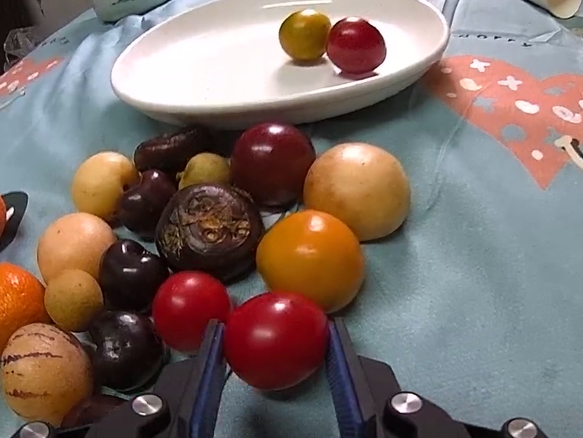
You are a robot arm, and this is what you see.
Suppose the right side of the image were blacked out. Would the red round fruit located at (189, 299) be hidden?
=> no
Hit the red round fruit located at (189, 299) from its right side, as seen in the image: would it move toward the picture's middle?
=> no
